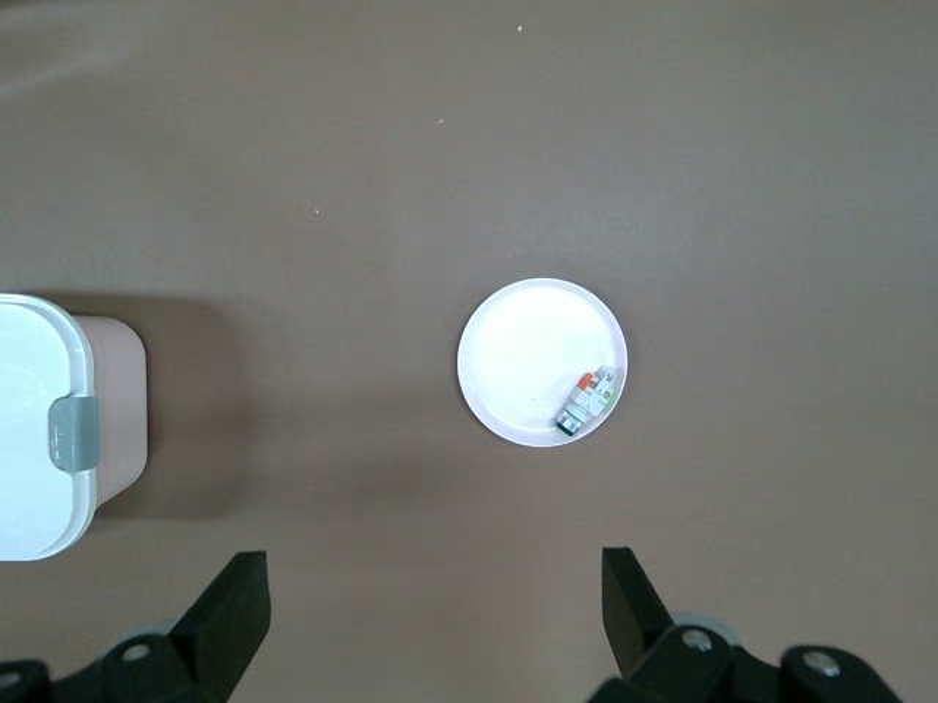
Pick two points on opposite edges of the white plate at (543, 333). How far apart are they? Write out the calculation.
Physical size ≈ 18.3 cm
Opposite edges: (458, 362), (626, 362)
Size in the image = 626 − 458 = 168 px
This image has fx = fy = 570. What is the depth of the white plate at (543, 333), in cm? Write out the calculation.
Depth = focal length × physical size ÷ size in the image = 570 × 18.3 ÷ 168 = 62.1 cm
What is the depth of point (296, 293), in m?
0.631
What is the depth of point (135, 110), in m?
0.617
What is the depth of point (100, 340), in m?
0.544
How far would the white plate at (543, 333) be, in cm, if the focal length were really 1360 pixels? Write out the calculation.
Depth = focal length × physical size ÷ size in the image = 1360 × 18.3 ÷ 168 = 148.1 cm
